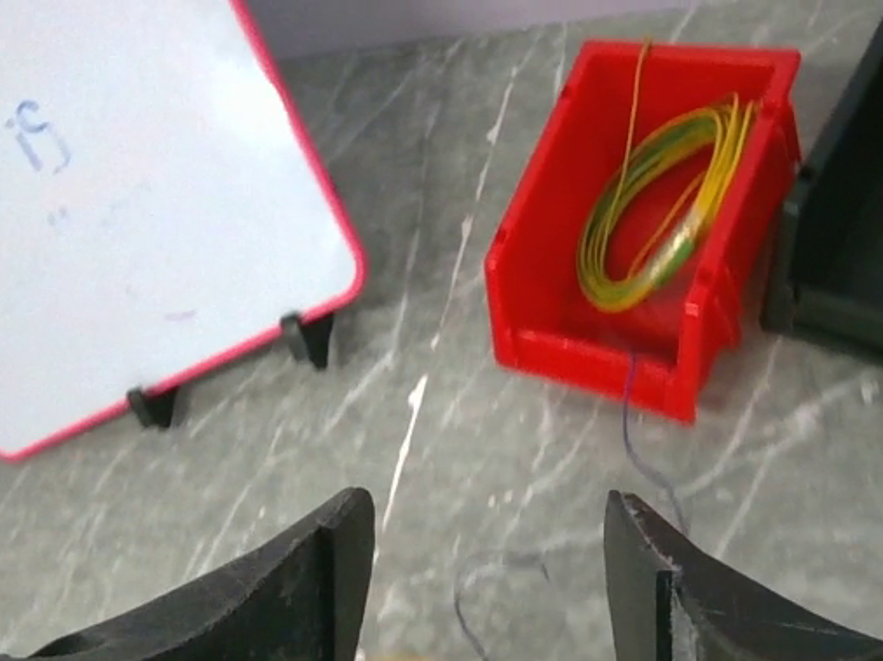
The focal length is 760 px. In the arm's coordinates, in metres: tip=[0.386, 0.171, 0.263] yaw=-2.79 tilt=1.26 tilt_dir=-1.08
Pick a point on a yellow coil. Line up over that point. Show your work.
Yellow coil: pixel (662, 201)
Where the gripper would land: (721, 624)
Gap right in the picture ≈ -0.011 m
Gap up in the picture ≈ 0.241 m
Picture right, in the arm's axes = (cos(yaw), sin(yaw)) = (cos(-2.79), sin(-2.79)) = (-0.939, -0.344)
Picture up, in the arm's axes = (-sin(yaw), cos(yaw)) = (0.344, -0.939)
Move = gap right × picture right + gap up × picture up = -0.011 × (-0.939, -0.344) + 0.241 × (0.344, -0.939) = (0.093, -0.223) m
New position = tip + move = (0.386, 0.171) + (0.093, -0.223) = (0.479, -0.052) m
Distance to move = √(0.093² + (-0.223)²) = 0.242 m
Lined up before the move (within 0.02 m)? 0.242 ≥ 0.02, so no
